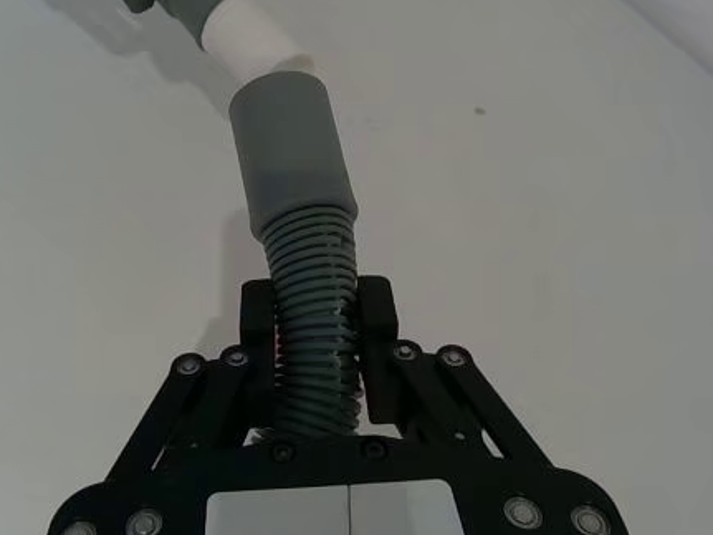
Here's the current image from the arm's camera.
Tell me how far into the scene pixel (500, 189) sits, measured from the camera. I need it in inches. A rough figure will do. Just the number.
12

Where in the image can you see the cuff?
(288, 156)

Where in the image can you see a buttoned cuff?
not visible

